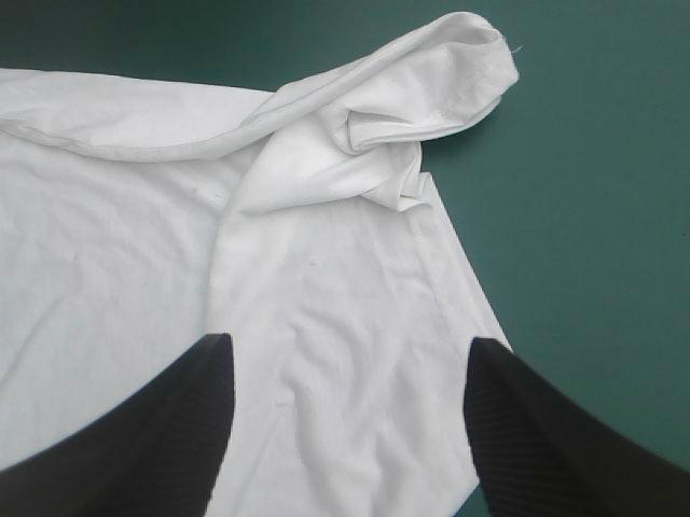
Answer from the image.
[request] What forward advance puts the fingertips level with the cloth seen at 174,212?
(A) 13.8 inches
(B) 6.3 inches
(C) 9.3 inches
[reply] C
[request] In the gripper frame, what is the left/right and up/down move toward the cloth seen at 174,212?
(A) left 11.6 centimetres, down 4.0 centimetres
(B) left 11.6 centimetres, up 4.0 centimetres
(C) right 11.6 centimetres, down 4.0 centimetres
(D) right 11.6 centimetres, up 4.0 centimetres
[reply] A
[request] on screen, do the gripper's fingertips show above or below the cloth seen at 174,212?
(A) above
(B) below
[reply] B
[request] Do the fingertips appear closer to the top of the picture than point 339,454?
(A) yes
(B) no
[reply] A
